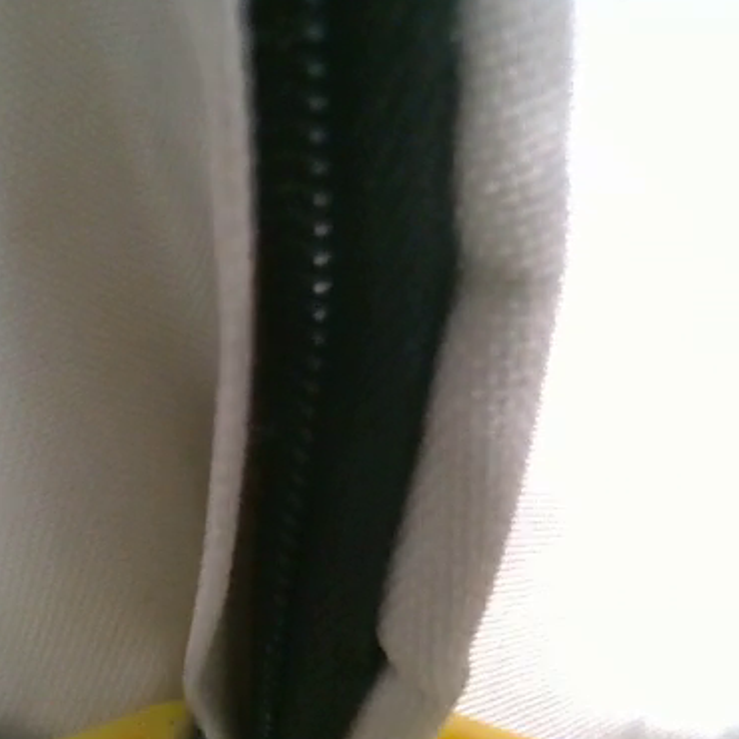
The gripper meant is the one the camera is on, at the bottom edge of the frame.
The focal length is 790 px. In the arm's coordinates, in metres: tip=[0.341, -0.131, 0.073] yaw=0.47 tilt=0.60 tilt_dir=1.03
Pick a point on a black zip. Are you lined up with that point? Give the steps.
Black zip: at (354, 74)
Going straight down, the gripper lands at: (293, 736)
Gap right in the image ≈ -0.010 m, ignoring height (the point only appears right of the landing spot because of the viewpoint)
Gap up in the image ≈ 0.066 m
Image right, in the arm's axes = (cos(yaw), sin(yaw)) = (cos(0.47), sin(0.47)) = (0.892, 0.453)
Image up, in the arm's axes = (-sin(yaw), cos(yaw)) = (-0.453, 0.892)
Move = gap right * image right + gap up * image up = -0.010 * (0.892, 0.453) + 0.066 * (-0.453, 0.892) = (-0.039, 0.054) m
Goal = tip + move = (0.341, -0.131) + (-0.039, 0.054) = (0.302, -0.077) m
Length of the move = sqrt((-0.039)^2 + 0.054^2) = 0.067 m
Lined up (within 0.02 m)? 0.067 >= 0.02, so no
